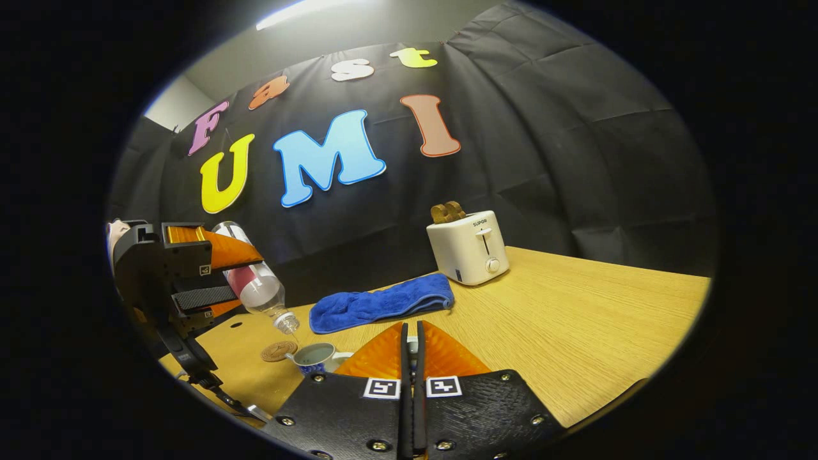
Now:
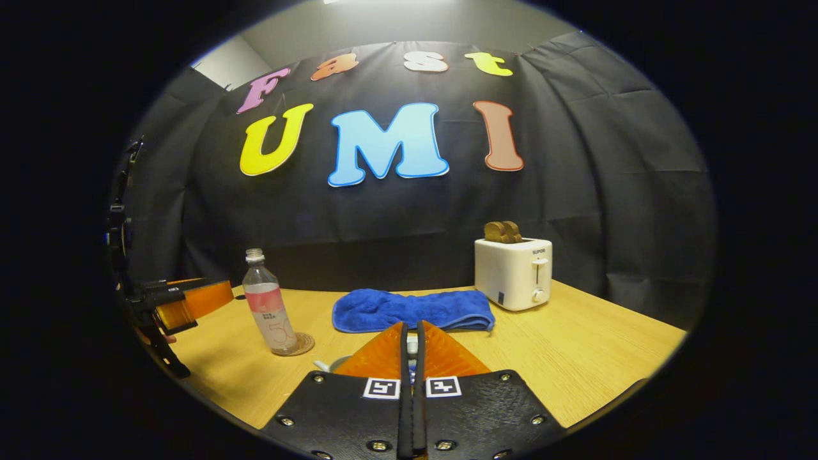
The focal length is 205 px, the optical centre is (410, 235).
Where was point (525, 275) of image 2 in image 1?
[473, 247]
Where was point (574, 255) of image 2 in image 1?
[533, 220]
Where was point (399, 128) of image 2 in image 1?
[334, 140]
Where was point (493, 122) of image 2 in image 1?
[422, 113]
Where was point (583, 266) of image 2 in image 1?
[546, 228]
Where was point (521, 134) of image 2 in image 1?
[453, 118]
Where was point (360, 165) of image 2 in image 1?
[306, 182]
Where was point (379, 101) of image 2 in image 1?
[313, 117]
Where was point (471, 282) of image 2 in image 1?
[435, 267]
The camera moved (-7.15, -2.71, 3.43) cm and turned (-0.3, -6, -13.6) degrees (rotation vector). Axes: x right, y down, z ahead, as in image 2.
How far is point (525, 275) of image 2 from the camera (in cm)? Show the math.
Same point in image 1: (473, 247)
Lens distortion: too large to triangulate
Estimated depth ~ 36.5 cm
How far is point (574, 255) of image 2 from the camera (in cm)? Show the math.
Same point in image 1: (533, 220)
Lens distortion: too large to triangulate
Estimated depth ~ 54.3 cm
